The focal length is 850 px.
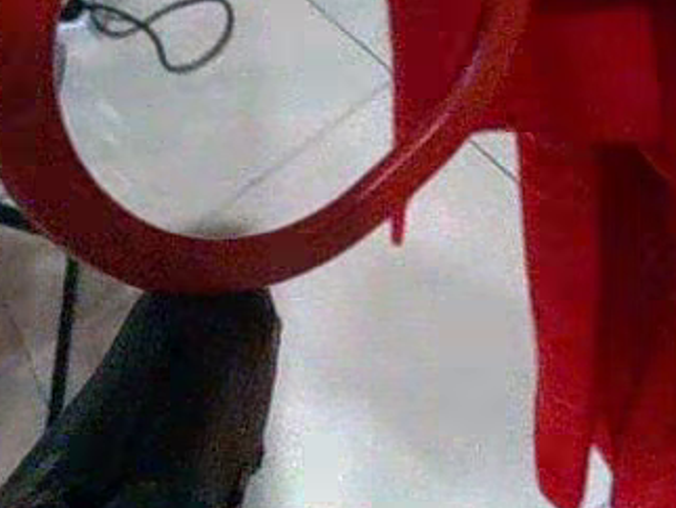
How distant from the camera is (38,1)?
0.07 meters

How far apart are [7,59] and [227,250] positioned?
25mm

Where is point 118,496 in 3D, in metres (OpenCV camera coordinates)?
(-0.016, 0.018, 0.066)

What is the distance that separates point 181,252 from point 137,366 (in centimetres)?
1.1

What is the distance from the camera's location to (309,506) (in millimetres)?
795

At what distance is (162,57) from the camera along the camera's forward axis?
1.19 m

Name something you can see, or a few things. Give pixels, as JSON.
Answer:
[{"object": "hanger", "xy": [13, 78]}]

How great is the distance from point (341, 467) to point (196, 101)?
536mm

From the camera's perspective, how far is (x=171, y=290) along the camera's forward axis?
0.08m

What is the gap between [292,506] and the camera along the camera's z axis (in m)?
0.80

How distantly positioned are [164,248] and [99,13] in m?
1.30

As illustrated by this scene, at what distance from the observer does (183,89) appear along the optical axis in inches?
44.64

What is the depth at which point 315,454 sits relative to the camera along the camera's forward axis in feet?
2.69

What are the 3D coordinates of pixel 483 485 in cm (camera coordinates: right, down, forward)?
(13.1, 20.6, 73.7)

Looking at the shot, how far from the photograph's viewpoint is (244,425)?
86 millimetres
